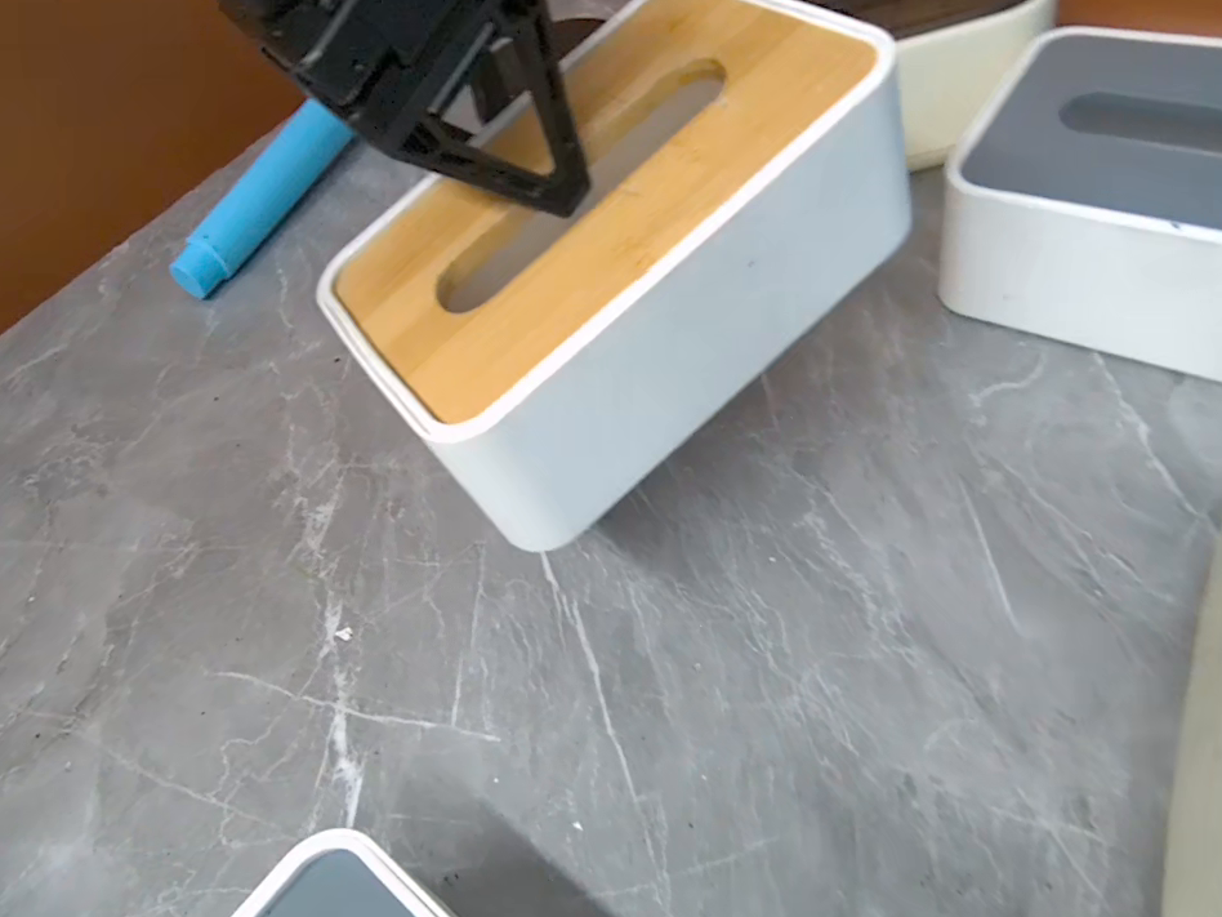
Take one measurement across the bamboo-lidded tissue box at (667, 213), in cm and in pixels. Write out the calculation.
Actual size ≈ 18.3 cm
Opposite edges: (415, 431), (879, 31)
Apparent size = √((879 − 415)² + (431 − 31)²) = 613 px
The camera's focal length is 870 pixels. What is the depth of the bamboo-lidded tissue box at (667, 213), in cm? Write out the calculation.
Distance = focal length × actual size / apparent size = 870 × 18.3 / 613 = 26.0 cm
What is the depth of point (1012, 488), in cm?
34.5
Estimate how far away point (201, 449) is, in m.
0.472
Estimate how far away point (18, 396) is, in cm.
54.3
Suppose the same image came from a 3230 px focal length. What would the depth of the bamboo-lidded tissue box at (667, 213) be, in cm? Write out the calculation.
Distance = focal length × actual size / apparent size = 3230 × 18.3 / 613 = 96.4 cm
